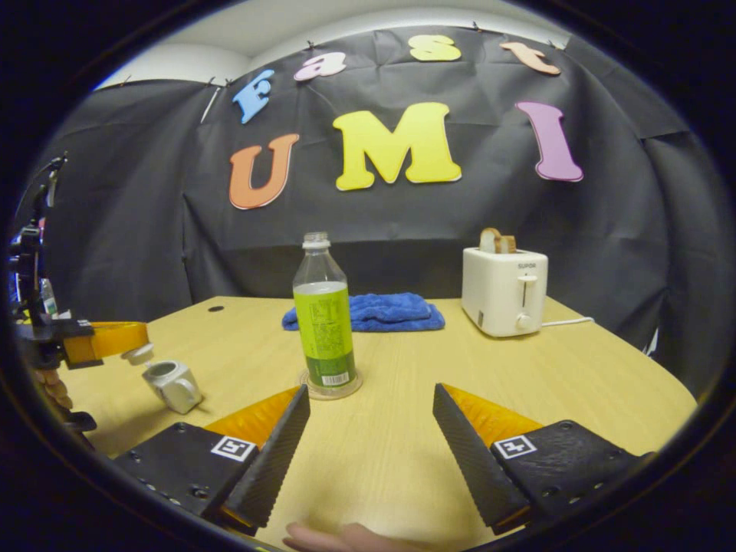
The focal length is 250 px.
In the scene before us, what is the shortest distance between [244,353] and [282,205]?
22.99 inches

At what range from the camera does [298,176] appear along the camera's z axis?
73.8 centimetres

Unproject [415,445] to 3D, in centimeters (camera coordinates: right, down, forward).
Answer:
(4.4, 18.1, 17.9)

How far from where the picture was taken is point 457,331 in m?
0.447

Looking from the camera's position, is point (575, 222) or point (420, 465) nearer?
point (420, 465)

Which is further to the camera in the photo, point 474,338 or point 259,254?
point 259,254

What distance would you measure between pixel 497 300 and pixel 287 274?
24.84 inches

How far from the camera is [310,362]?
0.263 meters

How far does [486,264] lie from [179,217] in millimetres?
1249

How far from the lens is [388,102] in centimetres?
60.5

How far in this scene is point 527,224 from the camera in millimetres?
528

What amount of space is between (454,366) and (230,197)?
1000 millimetres

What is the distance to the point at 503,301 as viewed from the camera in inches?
14.48

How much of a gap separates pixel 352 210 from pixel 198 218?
71.8 cm

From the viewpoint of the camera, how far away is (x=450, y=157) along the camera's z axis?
0.570 m

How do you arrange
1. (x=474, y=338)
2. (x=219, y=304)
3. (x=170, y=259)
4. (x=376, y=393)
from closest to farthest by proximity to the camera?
(x=376, y=393), (x=474, y=338), (x=219, y=304), (x=170, y=259)

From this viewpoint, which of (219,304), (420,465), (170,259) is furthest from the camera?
(170,259)

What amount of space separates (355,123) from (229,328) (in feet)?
2.482

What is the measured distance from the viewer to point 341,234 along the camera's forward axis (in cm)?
70.3

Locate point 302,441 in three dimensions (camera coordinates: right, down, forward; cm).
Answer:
(-6.7, 18.9, 18.9)

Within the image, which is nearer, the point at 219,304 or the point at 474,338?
the point at 474,338

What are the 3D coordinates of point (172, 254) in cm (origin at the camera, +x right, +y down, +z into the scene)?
(-90.3, -11.7, 86.8)

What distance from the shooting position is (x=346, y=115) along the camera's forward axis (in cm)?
65.5
